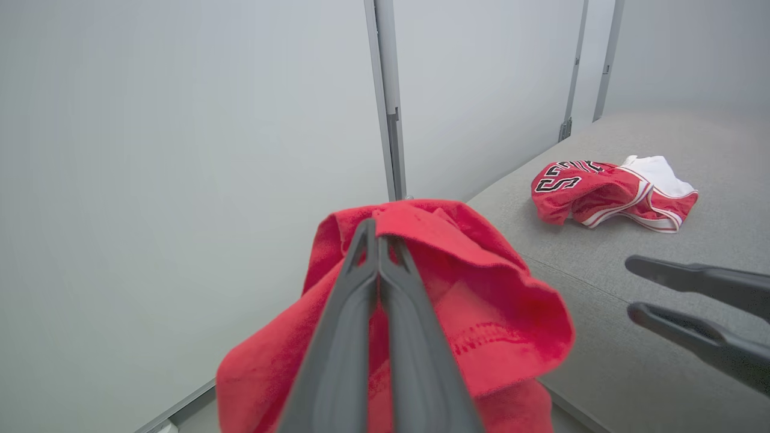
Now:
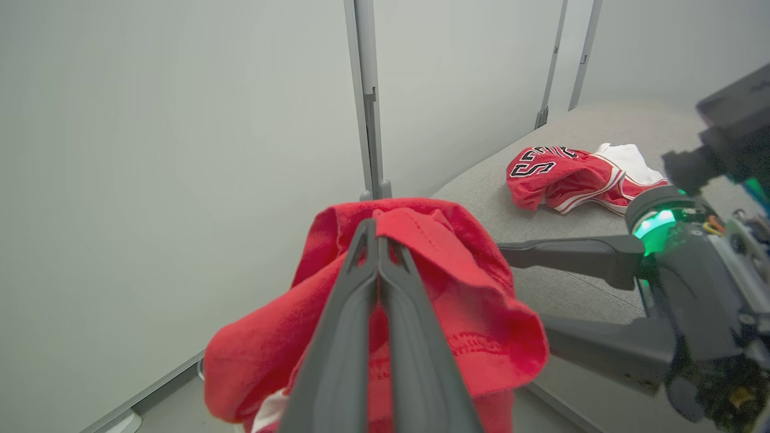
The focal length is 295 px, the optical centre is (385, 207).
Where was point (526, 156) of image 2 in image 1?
[550, 171]
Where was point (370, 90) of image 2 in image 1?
[393, 110]
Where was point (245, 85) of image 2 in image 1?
[278, 112]
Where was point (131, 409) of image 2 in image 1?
[168, 419]
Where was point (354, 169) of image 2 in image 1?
[378, 187]
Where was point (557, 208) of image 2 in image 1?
[584, 222]
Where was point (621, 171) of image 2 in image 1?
[649, 184]
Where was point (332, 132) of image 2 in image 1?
[357, 151]
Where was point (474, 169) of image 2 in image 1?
[498, 185]
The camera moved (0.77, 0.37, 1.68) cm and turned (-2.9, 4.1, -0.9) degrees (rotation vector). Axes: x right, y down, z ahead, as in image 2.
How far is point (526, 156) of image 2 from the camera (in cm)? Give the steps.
In image 1: (550, 171)
Lens distortion: small
With the camera's turn undone = (550, 171) rotated by (2.9, -4.1, 0.9) degrees = (525, 160)
Disparity in y = 160 − 156 = 4 px, too small to triangulate
Depth by eye ≈ 45.8 cm
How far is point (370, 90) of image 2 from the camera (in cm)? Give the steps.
In image 1: (393, 110)
Lens distortion: small
With the camera's turn undone = (393, 110) rotated by (2.9, -4.1, 0.9) degrees = (374, 93)
Disparity in x = 374 − 370 = 4 px, too small to triangulate
Depth by eye ≈ 69.8 cm
